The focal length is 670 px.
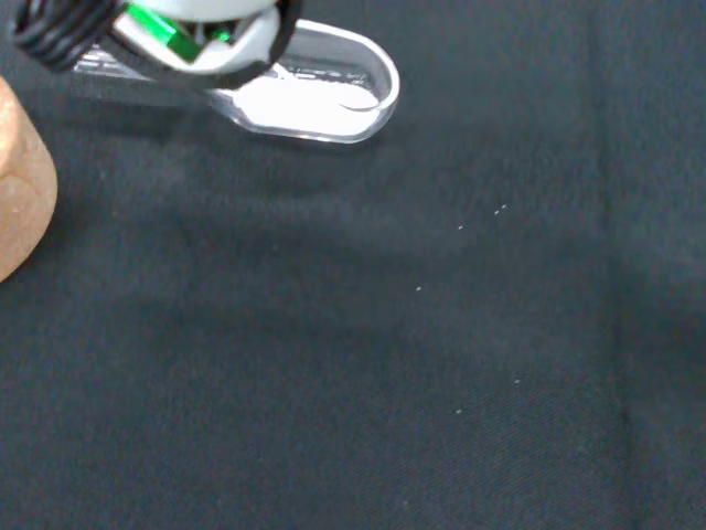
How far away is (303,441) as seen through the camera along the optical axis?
169mm

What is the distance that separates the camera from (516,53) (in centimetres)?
24.3

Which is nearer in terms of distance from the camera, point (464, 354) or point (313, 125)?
point (464, 354)

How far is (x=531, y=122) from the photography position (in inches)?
8.91

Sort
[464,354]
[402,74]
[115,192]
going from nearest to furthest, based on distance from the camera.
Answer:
[464,354] → [115,192] → [402,74]

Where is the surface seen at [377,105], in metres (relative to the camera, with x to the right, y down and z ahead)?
(0.007, -0.050, 0.208)

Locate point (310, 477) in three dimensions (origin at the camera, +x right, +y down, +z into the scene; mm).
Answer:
(-11, 51, 164)

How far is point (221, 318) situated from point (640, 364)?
114 mm

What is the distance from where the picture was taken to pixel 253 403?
17.4 cm

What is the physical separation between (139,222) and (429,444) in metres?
0.11

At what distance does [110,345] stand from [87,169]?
6.2cm

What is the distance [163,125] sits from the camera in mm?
222

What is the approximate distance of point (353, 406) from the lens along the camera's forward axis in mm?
174

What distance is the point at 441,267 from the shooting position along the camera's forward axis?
0.643 ft

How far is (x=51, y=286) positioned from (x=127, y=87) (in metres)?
0.08

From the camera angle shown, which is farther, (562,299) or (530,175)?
(530,175)

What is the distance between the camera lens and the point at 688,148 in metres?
0.22

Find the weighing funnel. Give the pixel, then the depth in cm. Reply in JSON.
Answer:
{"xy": [319, 95], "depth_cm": 22.1}
